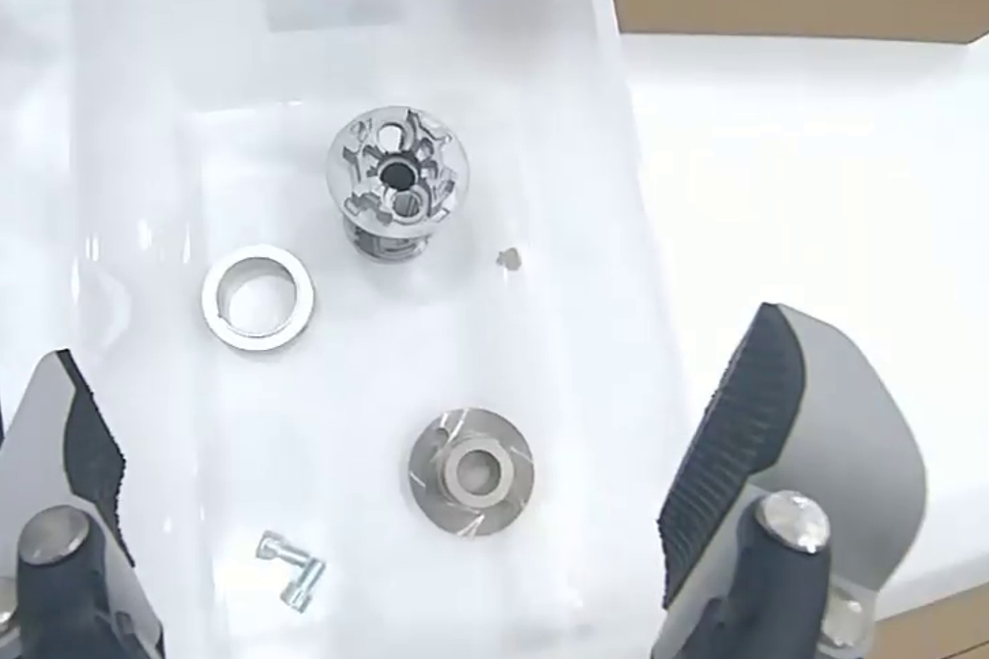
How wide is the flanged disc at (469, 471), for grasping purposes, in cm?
5.4 cm
